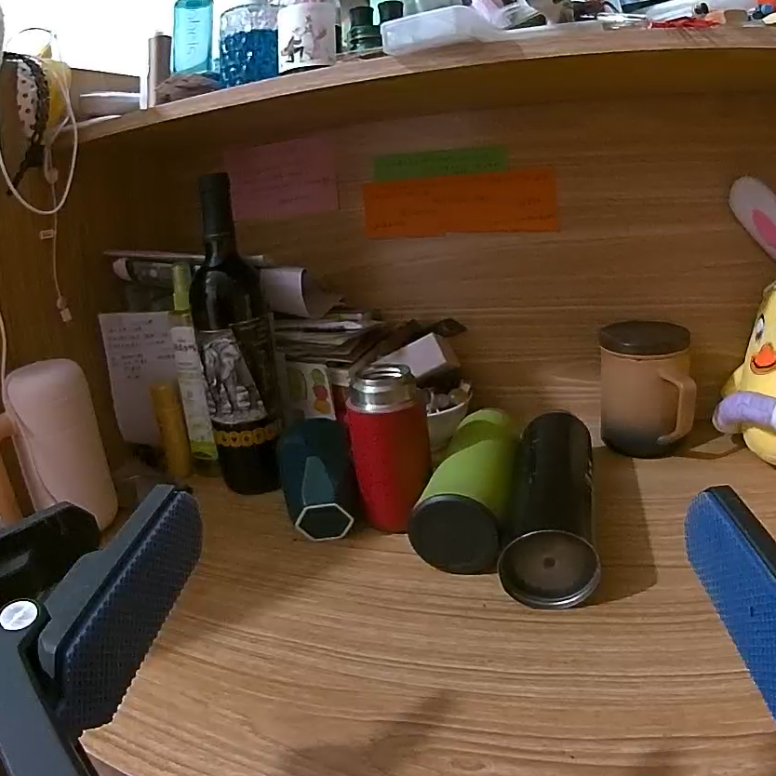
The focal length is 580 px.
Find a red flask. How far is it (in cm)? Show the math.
Location: (387, 417)
Edges: (350, 454), (428, 443)
Size in the image = √((428 - 350)² + (454 - 443)²) = 79 px
Actual size ≈ 6.0 cm
Depth = focal length · actual size / size in the image = 580 · 6.0 / 79 = 44.1 cm
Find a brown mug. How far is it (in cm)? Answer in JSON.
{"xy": [646, 357], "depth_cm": 49.1}
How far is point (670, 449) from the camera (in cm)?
51.5
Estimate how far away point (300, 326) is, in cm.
55.7
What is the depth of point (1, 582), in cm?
9.3
